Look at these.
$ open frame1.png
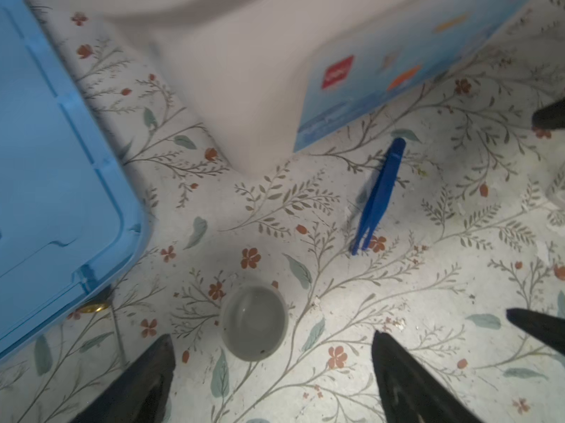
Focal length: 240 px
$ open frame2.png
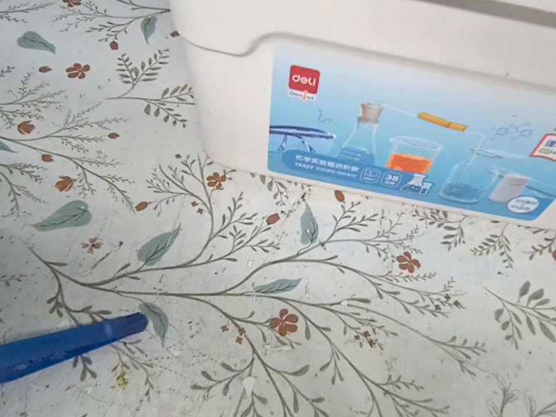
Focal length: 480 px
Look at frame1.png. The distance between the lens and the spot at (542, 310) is 7 inches.
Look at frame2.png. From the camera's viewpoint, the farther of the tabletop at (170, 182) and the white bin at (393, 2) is the tabletop.
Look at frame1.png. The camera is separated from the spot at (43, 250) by 7 inches.
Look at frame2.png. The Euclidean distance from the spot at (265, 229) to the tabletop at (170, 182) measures 3 inches.
